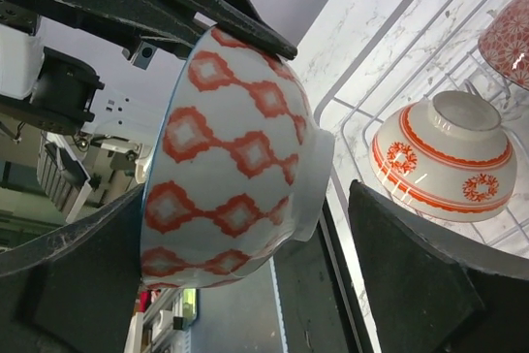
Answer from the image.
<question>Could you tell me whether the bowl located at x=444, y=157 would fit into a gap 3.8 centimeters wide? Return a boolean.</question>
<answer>false</answer>
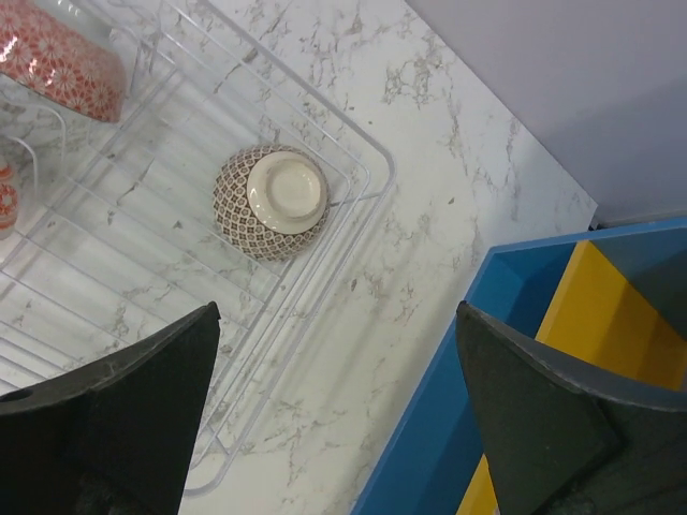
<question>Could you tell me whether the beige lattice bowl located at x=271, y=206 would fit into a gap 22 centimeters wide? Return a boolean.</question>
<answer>true</answer>
